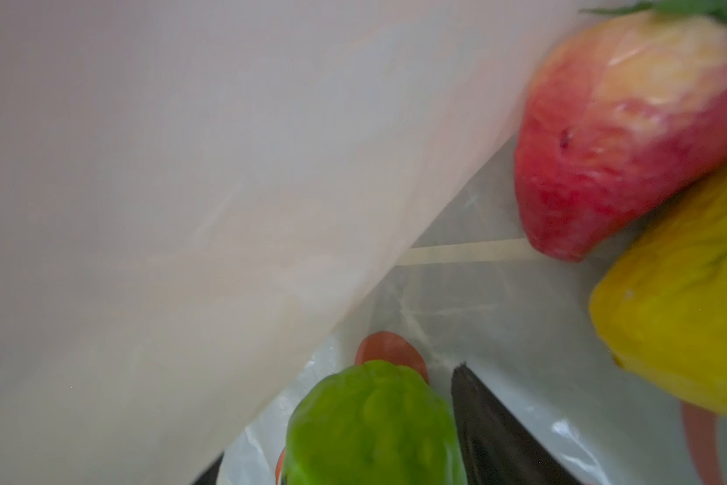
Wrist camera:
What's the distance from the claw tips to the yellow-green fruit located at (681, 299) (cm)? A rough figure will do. 9
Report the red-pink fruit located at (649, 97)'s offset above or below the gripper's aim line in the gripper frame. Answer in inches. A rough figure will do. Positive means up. 3
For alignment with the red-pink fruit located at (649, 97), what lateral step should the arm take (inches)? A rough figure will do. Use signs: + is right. 3
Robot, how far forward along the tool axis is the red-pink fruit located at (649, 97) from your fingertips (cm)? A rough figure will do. 1
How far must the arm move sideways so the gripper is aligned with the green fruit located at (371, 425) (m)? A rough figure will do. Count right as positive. 0.01
